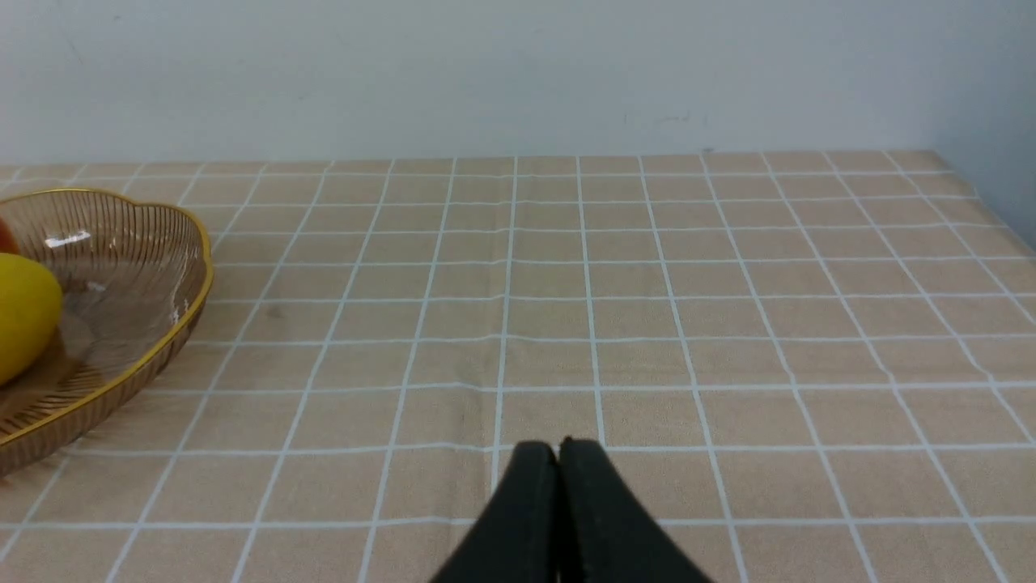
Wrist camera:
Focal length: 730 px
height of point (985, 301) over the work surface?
0.0 centimetres.

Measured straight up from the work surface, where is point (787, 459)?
0.0 centimetres.

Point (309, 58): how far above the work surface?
7.9 centimetres.

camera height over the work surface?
24.3 centimetres.

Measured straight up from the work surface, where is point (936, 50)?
7.9 centimetres.

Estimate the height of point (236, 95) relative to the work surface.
5.2 centimetres.

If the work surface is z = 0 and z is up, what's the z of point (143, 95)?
5.3 centimetres.

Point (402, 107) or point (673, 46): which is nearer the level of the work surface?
Point (402, 107).

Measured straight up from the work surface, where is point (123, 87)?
6.0 centimetres.

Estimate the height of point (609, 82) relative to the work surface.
5.8 centimetres.

